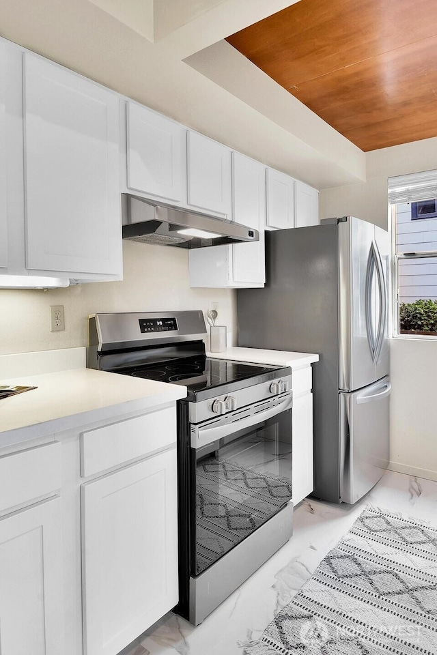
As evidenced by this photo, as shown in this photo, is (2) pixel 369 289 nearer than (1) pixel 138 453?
No

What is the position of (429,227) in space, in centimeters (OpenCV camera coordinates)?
(153, -72, 303)

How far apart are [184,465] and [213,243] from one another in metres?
1.32

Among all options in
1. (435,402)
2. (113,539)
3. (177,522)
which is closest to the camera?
(113,539)

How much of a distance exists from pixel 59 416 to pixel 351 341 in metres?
1.77

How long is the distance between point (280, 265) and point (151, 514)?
1.76 metres

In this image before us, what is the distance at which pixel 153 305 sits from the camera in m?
2.36

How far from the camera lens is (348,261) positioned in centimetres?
243

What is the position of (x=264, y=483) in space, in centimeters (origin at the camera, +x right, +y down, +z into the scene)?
(22, 75, 201)

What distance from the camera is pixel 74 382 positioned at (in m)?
1.67

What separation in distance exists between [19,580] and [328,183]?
3083 millimetres

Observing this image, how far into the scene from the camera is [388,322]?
9.94ft

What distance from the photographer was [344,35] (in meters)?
1.87

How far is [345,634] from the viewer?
62.3 inches

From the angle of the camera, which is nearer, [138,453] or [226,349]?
[138,453]

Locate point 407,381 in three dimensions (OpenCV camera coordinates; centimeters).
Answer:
(138, 40, 306)

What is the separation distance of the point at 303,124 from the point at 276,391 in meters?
1.55

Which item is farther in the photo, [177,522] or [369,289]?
[369,289]

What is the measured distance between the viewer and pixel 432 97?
96.6 inches

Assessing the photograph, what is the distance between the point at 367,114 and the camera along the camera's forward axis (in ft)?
8.73

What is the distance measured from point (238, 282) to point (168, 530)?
1.46 metres

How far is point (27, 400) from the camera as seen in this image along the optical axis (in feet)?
4.51

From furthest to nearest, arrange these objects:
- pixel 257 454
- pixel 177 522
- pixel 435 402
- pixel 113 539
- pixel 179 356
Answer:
1. pixel 435 402
2. pixel 179 356
3. pixel 257 454
4. pixel 177 522
5. pixel 113 539
